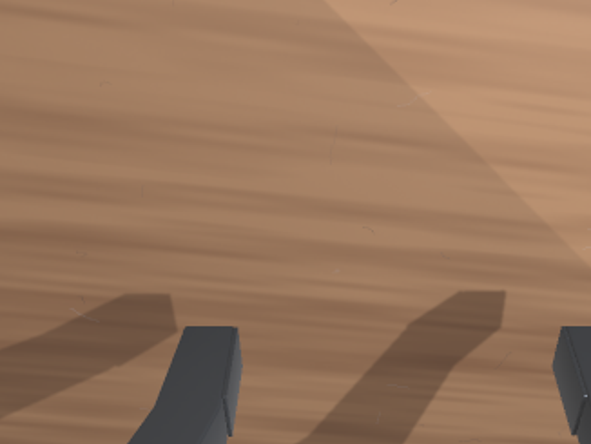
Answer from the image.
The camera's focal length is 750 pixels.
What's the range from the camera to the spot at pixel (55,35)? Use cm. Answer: 13.3cm.
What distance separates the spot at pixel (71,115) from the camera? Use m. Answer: 0.142m.
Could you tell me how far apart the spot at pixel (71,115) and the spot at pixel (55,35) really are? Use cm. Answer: 1.5cm.
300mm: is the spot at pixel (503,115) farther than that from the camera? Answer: No.
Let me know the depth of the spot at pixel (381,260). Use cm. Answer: 16.0cm.
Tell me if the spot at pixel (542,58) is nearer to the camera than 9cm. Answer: No.
